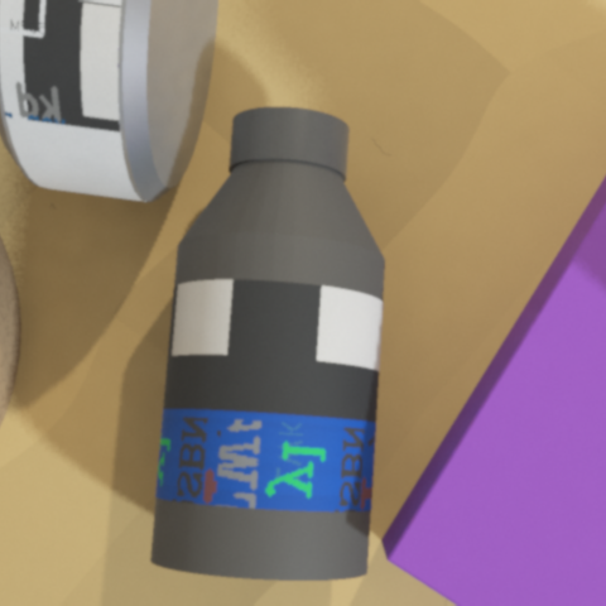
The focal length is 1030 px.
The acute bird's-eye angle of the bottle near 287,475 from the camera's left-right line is 86 degrees.
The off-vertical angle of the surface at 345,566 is 37 degrees.
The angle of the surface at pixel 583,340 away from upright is 90 degrees.
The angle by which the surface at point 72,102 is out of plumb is 41 degrees.
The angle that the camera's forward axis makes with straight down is 9 degrees.
